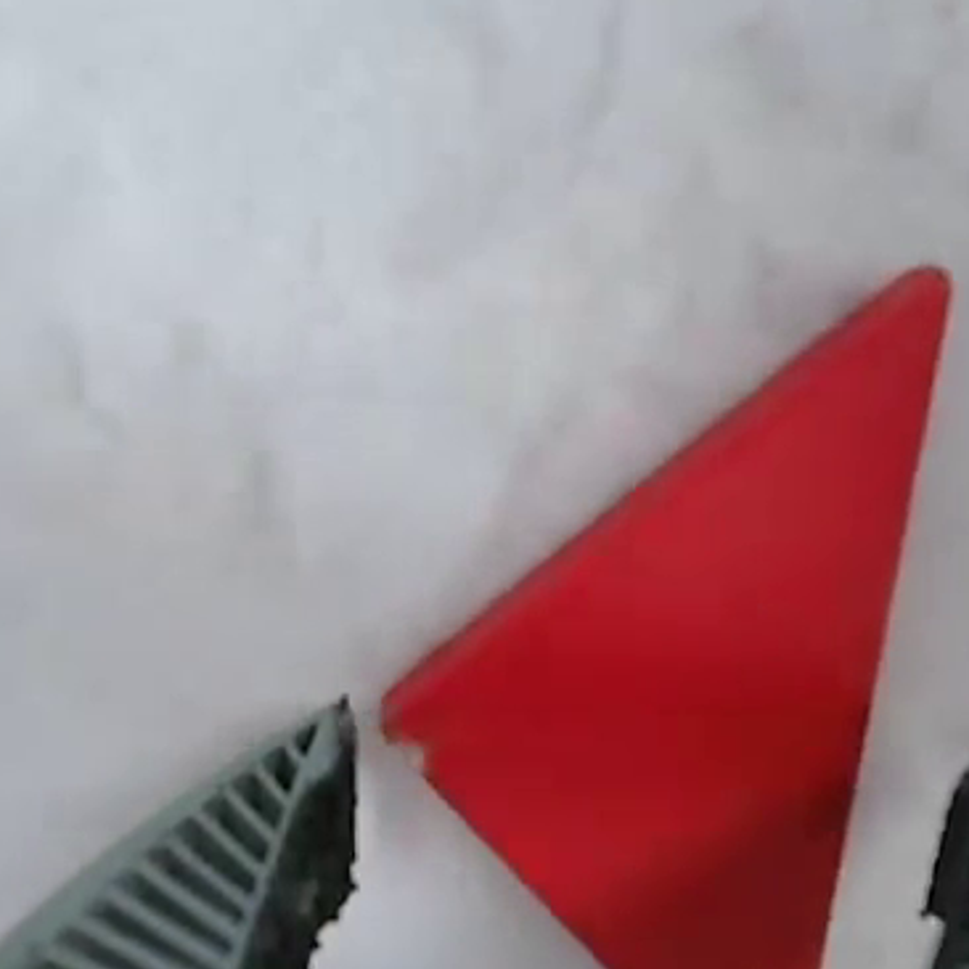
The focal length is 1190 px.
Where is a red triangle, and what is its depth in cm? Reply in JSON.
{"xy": [708, 697], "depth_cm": 12.0}
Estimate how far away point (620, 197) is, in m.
0.116
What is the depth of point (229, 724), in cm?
12.8
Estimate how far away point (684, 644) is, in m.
0.118
